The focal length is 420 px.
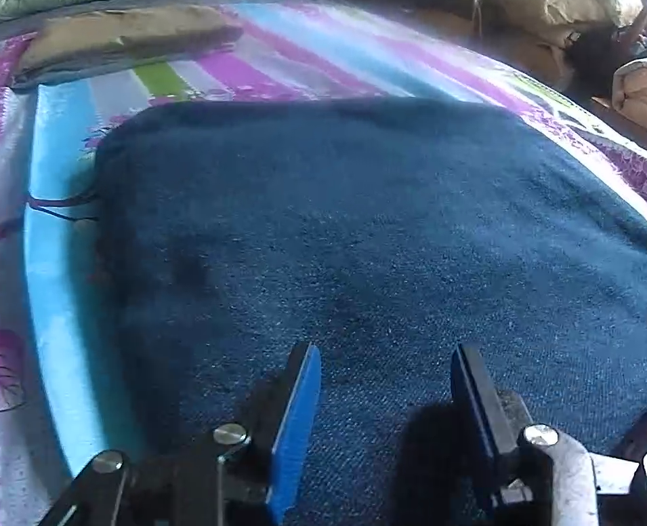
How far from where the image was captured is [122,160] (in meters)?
0.21

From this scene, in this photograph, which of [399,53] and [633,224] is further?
[399,53]

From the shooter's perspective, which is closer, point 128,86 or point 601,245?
point 601,245

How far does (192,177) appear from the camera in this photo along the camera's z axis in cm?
19.8

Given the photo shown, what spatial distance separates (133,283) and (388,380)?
4.09 inches

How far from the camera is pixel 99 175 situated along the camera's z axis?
217 millimetres

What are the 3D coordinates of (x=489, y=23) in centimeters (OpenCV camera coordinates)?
(59.5, -91.0, 130.1)

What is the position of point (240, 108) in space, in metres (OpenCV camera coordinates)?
(-0.054, -0.096, 0.248)

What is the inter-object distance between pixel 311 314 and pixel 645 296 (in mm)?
153

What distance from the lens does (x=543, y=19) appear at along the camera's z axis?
1088mm

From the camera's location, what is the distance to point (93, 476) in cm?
6.6

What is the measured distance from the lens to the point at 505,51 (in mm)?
1308

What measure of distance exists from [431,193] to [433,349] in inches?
3.72

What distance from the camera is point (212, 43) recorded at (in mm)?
456

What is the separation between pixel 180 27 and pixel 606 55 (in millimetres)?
1299

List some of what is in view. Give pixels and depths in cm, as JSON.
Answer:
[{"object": "dark blue pants", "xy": [386, 247], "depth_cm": 16.8}]

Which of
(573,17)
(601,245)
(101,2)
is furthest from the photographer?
(573,17)

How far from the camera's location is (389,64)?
52.1 centimetres
